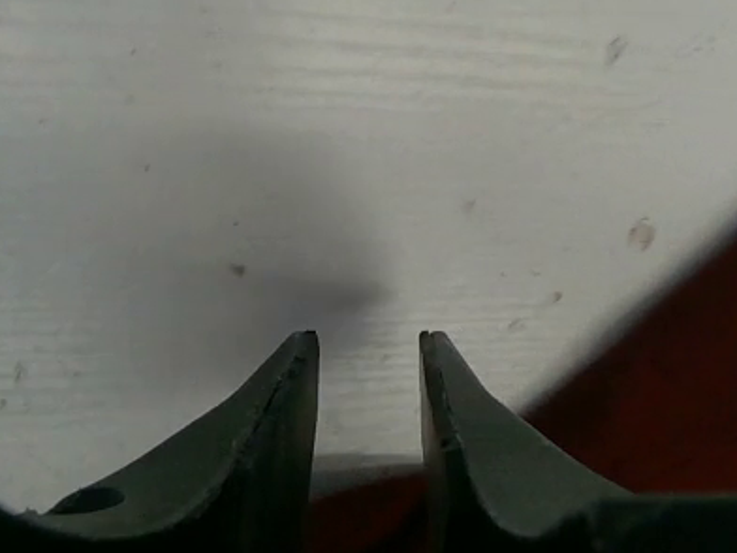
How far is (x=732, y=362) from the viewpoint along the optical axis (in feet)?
0.620

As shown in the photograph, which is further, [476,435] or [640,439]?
[640,439]

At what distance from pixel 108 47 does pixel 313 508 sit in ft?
0.369

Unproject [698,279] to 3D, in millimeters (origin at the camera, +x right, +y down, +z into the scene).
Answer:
(84, 1, 183)

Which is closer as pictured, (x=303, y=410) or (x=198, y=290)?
(x=303, y=410)

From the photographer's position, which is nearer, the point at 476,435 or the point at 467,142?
the point at 476,435

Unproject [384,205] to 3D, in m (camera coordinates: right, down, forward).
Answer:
(0.004, -0.016, 0.161)

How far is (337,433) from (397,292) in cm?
3.7

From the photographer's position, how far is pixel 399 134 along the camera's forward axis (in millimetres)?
157

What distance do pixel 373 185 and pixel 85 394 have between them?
0.075 meters

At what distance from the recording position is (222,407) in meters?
0.104

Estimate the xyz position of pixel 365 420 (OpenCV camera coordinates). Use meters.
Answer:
(0.000, 0.034, 0.176)

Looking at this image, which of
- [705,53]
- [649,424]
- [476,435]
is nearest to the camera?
[476,435]

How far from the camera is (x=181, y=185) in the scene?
0.150 metres

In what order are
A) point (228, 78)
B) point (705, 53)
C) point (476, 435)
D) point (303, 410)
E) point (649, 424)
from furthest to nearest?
point (649, 424) > point (705, 53) > point (228, 78) > point (303, 410) > point (476, 435)

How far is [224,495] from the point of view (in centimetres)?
7.4

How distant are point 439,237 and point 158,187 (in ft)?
0.202

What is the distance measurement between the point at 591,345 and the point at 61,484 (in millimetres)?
127

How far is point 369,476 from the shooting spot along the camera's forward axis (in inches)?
7.15

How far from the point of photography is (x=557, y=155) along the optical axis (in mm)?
167

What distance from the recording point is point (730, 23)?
0.545 feet

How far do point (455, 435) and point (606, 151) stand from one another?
10.2 centimetres

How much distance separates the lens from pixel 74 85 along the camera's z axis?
140mm
